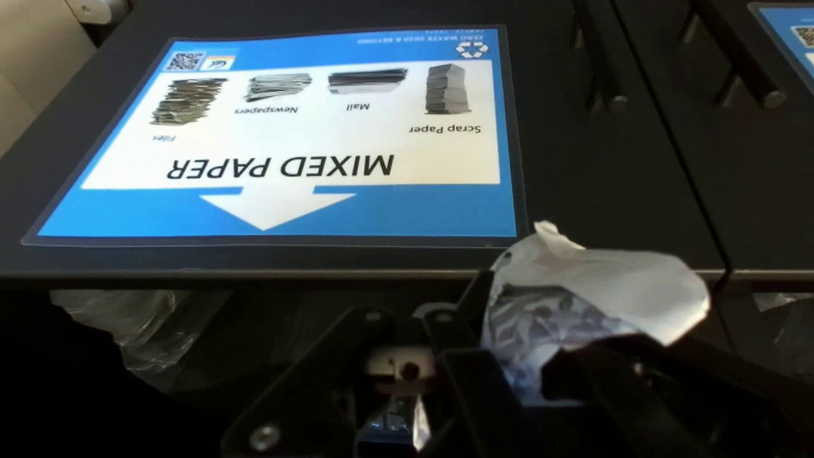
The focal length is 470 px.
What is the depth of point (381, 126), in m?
0.307
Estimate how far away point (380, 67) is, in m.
0.352
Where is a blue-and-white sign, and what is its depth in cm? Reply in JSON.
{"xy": [323, 134], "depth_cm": 30.7}
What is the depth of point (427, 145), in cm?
29.1
